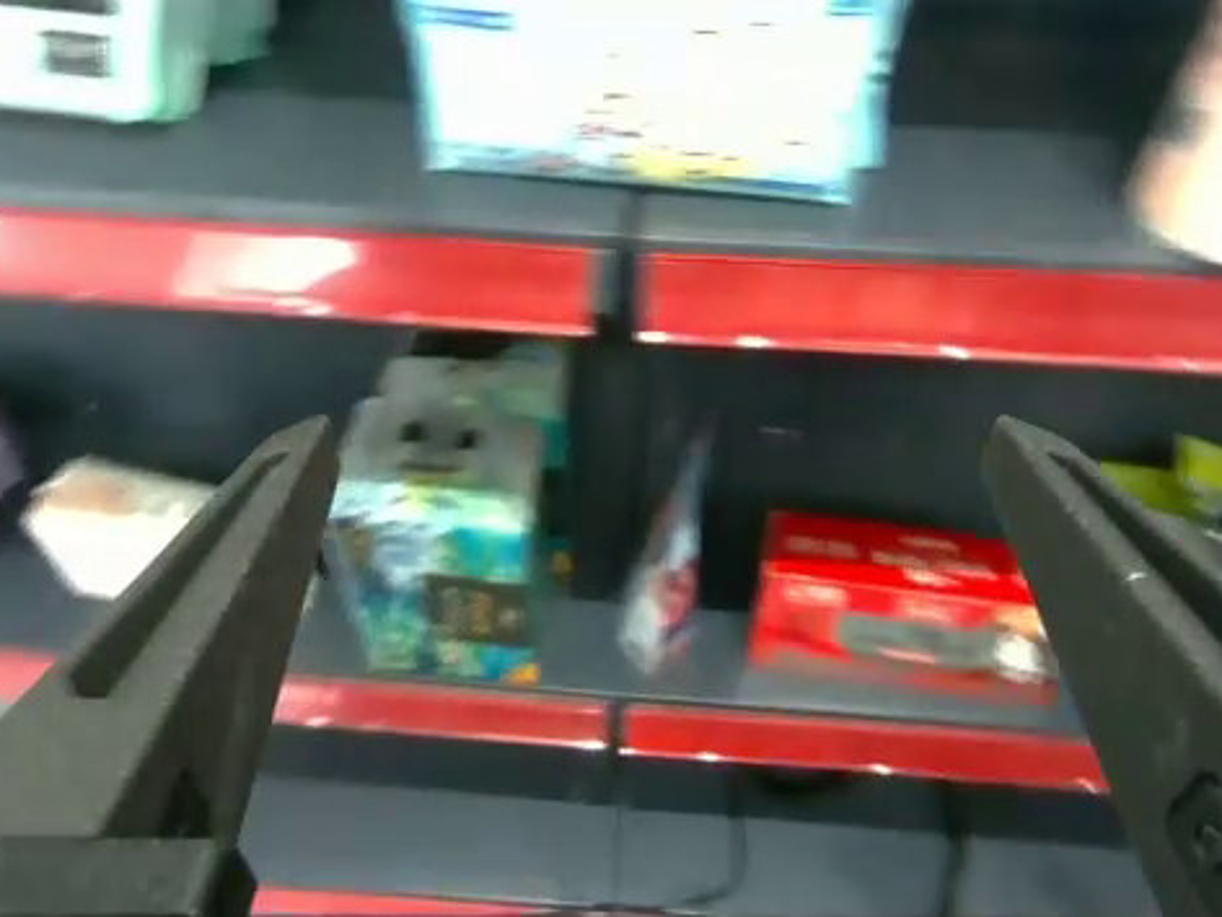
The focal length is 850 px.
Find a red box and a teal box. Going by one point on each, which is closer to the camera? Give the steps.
Red box: pixel (902, 610), depth ~ 62.1 cm
Teal box: pixel (433, 542), depth ~ 55.1 cm
Comparison: 55.1 < 62.1
Closer to the camera: teal box
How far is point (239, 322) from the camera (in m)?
0.78
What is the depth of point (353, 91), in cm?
48.4
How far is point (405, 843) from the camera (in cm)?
99.3
